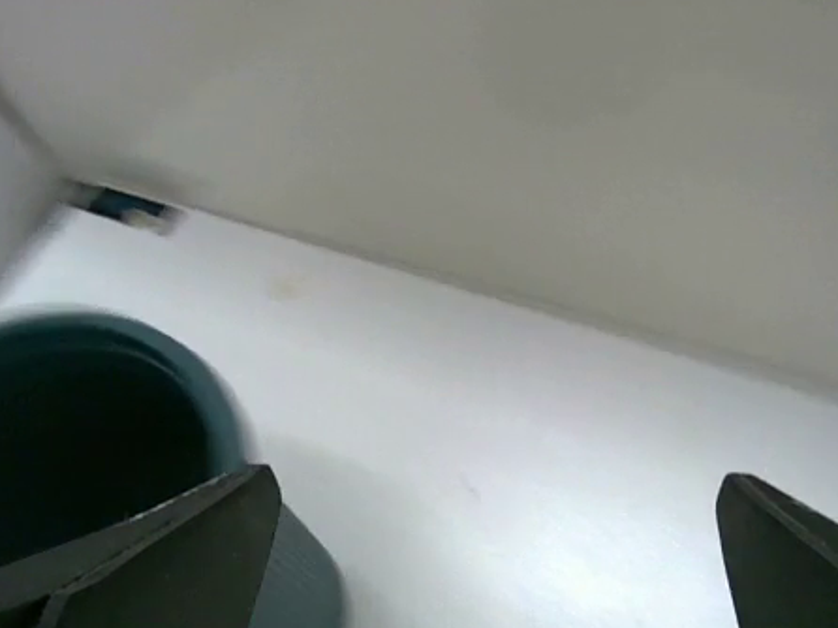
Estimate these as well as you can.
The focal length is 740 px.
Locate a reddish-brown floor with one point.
not in the image
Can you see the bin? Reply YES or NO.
YES
